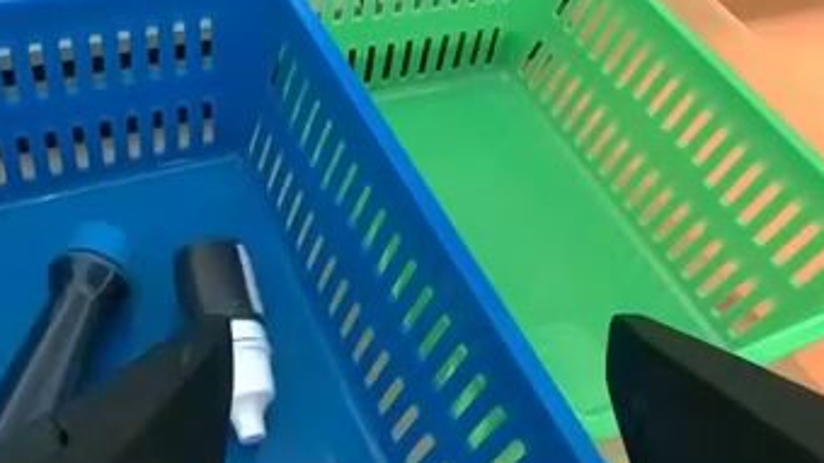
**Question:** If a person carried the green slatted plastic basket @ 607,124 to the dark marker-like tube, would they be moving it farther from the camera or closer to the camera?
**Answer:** closer

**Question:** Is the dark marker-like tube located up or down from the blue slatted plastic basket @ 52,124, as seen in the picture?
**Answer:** down

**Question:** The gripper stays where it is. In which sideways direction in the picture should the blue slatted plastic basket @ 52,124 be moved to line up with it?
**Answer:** right

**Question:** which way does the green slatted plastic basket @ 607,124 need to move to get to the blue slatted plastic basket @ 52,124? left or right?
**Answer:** left

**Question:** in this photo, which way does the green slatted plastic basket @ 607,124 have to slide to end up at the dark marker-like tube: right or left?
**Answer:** left

